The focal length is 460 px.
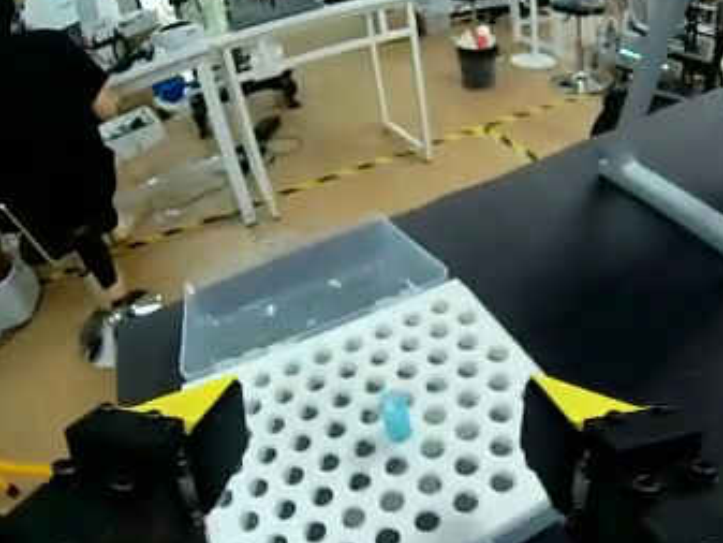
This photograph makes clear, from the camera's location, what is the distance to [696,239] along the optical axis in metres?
0.270

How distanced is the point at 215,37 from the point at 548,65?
2264mm

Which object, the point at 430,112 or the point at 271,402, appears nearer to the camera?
the point at 271,402

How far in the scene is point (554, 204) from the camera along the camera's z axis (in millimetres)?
333

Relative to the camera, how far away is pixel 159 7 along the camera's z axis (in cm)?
395.4

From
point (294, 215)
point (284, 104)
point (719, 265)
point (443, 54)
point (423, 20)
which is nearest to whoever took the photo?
point (719, 265)

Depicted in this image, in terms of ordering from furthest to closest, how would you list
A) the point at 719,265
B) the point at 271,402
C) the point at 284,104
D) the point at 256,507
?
1. the point at 284,104
2. the point at 719,265
3. the point at 271,402
4. the point at 256,507

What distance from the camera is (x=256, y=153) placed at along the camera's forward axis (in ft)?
5.380

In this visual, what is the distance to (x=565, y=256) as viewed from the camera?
289 millimetres

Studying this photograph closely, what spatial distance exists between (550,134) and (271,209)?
1.340 meters

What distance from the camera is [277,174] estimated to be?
2113 millimetres

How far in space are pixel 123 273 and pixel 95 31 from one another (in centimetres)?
253.2

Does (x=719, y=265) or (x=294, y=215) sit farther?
(x=294, y=215)

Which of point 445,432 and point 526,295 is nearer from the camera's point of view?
point 445,432

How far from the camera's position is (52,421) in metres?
1.185

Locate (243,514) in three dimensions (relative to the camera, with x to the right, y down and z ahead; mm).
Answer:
(-39, 81, 132)

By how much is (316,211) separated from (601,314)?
1618 mm

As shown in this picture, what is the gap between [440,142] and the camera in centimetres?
206.3

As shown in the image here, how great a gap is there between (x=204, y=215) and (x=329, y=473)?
1947 mm

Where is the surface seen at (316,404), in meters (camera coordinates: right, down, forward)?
(-0.017, 0.049, 0.163)

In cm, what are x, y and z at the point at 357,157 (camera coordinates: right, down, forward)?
(-2.1, -53.1, 209.3)

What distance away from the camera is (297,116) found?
8.627 ft

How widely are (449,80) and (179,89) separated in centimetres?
202.2
